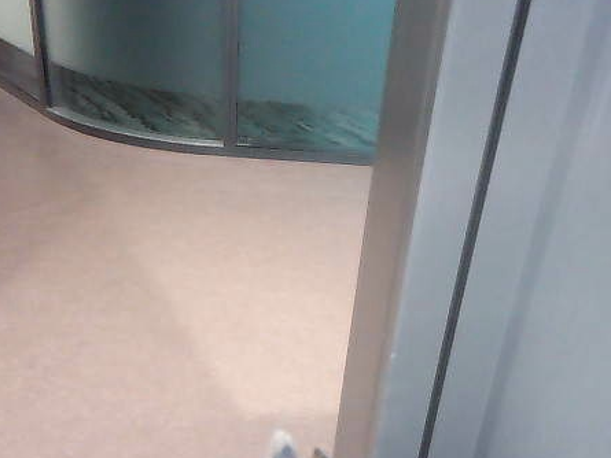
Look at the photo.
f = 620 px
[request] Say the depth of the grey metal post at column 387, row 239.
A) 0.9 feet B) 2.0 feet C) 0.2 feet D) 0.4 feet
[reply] A)
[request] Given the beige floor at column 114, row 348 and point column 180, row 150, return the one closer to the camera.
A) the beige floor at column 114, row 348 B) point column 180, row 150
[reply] A)
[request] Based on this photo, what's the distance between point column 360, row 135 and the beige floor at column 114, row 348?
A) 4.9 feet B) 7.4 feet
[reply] A)
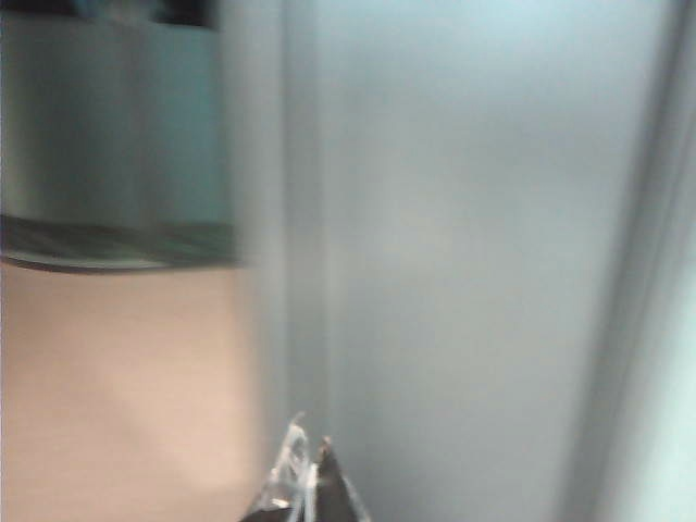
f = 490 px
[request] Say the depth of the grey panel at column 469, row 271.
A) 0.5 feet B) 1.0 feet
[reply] B)
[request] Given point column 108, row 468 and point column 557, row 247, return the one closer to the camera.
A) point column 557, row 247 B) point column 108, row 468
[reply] A)
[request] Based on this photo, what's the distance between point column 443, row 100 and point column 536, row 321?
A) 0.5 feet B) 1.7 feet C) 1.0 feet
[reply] A)
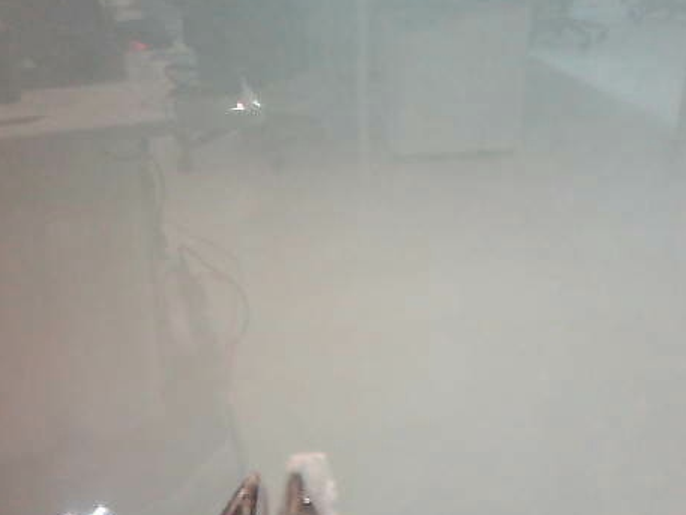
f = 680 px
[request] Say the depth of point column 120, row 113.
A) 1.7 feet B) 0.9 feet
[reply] B)
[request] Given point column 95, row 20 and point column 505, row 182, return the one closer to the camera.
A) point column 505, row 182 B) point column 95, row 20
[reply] B)
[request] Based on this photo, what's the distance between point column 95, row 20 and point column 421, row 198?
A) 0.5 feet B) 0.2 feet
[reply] A)
